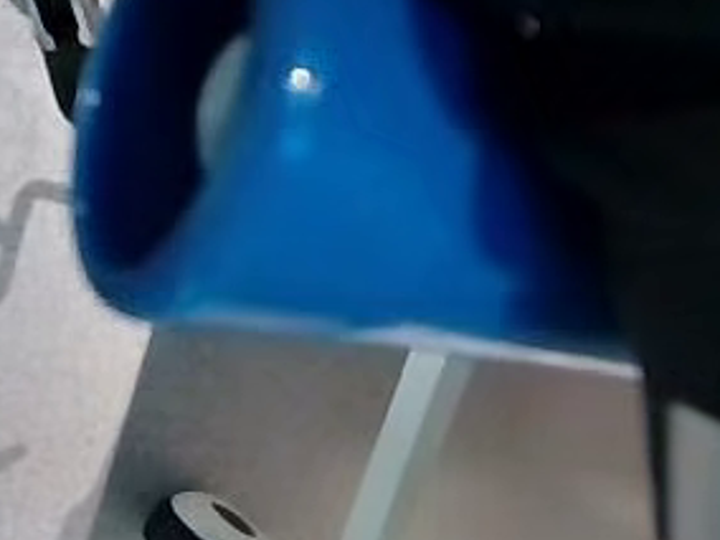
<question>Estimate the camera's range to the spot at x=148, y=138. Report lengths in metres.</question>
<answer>0.07 m, roughly.</answer>
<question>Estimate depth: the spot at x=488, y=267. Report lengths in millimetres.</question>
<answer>Estimated at 67 mm.</answer>
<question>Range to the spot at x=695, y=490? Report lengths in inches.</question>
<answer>I'd estimate 3 in.</answer>
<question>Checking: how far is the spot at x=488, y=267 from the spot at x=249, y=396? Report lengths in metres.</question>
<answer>I'd say 0.62 m.</answer>
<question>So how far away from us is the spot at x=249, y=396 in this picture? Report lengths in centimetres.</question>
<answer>Around 67 cm.</answer>
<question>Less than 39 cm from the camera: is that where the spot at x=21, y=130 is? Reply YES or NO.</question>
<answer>NO</answer>
